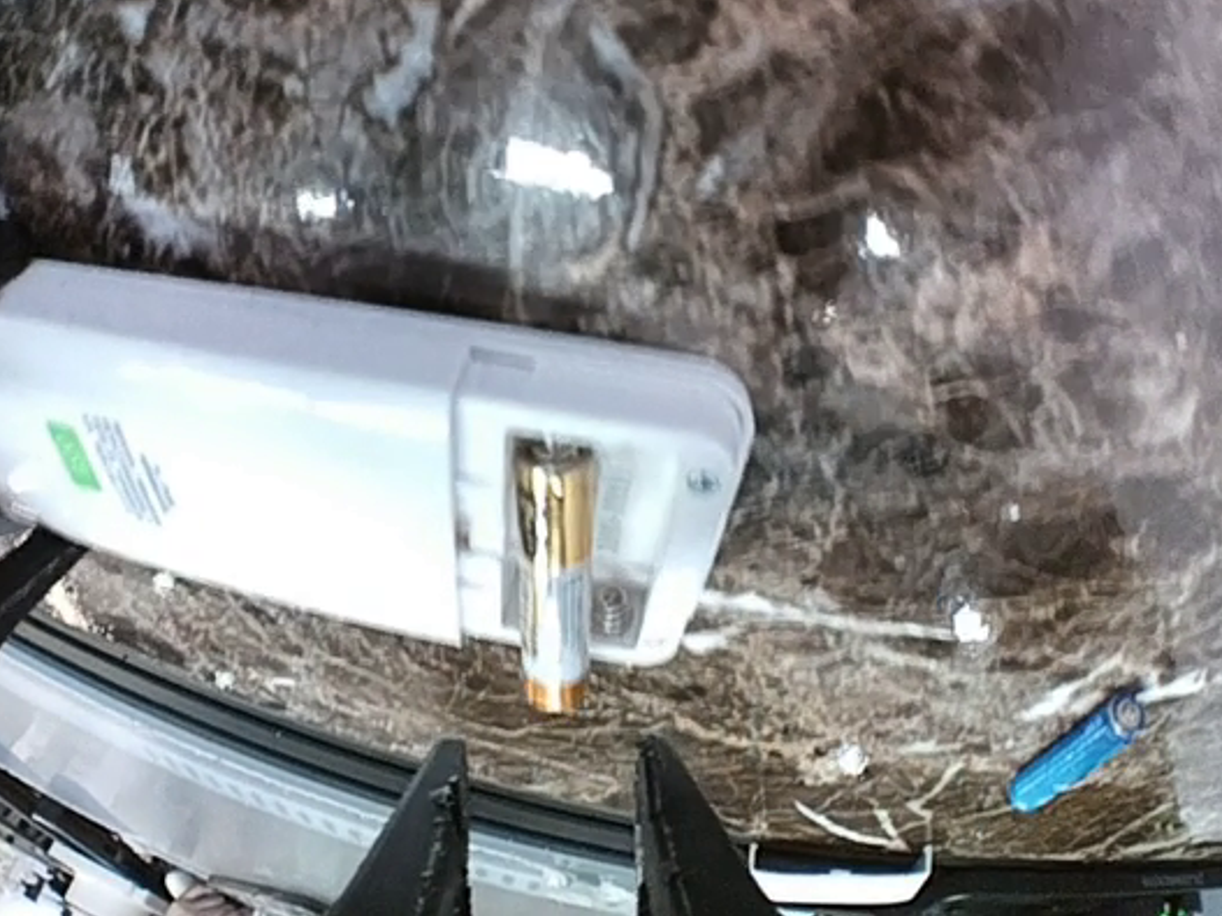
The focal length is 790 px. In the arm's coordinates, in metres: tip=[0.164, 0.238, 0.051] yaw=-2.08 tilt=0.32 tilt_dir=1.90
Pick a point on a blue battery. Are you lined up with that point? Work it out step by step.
Blue battery: at (1118, 722)
Spot straight below the gripper: (580, 650)
Gap right in the image ≈ 0.108 m
Gap up in the image ≈ -0.032 m
Image right, in the arm's axes = (cos(yaw), sin(yaw)) = (cos(-2.08), sin(-2.08)) = (-0.487, -0.873)
Image up, in the arm's axes = (-sin(yaw), cos(yaw)) = (0.873, -0.487)
Move = gap right * image right + gap up * image up = 0.108 * (-0.487, -0.873) + (-0.032) * (0.873, -0.487) = (-0.081, -0.079) m
Goal = tip + move = (0.164, 0.238) + (-0.081, -0.079) = (0.083, 0.159) m
Length of the move = sqrt((-0.081)^2 + (-0.079)^2) = 0.113 m
Lined up (within 0.02 m)? 0.113 >= 0.02, so no
